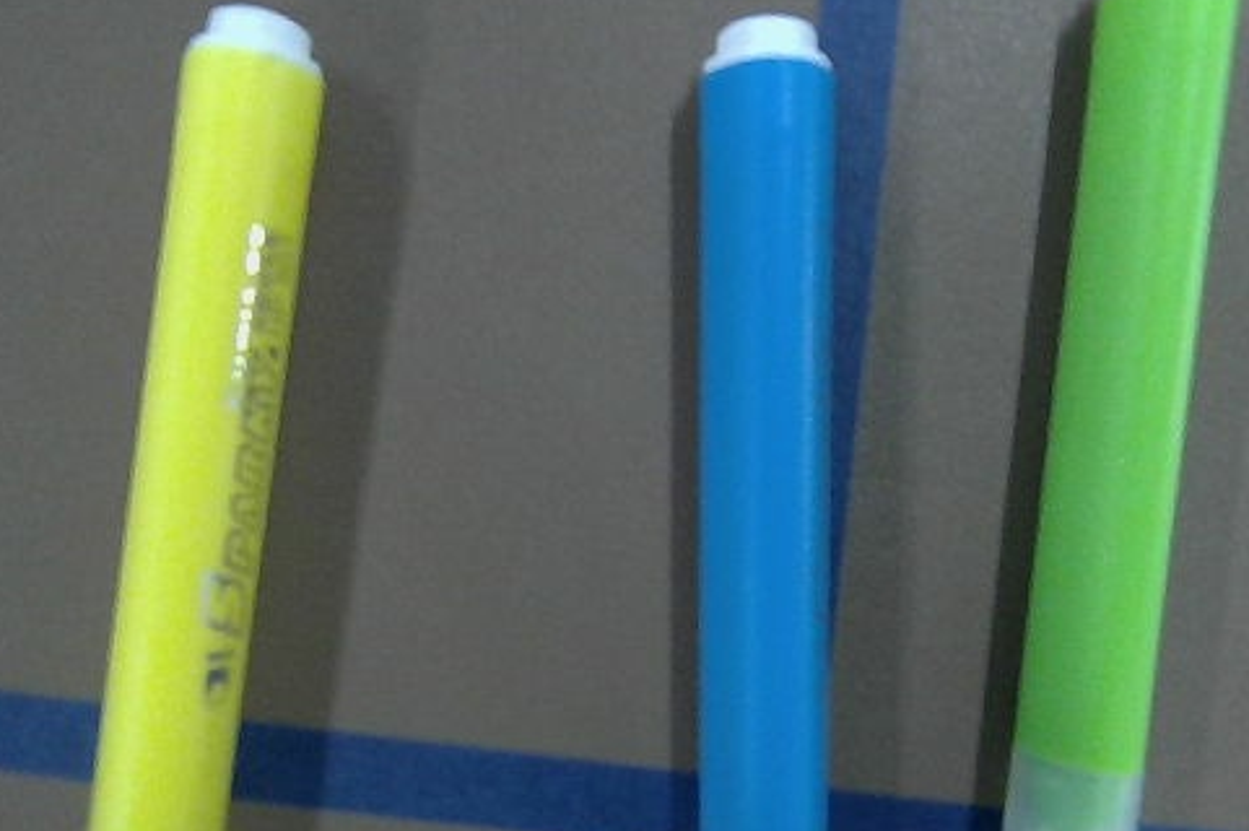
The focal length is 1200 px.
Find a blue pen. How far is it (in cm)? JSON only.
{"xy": [769, 89], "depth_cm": 13.5}
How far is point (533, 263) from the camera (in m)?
0.149
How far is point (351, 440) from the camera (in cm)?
14.8
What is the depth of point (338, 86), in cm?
14.7
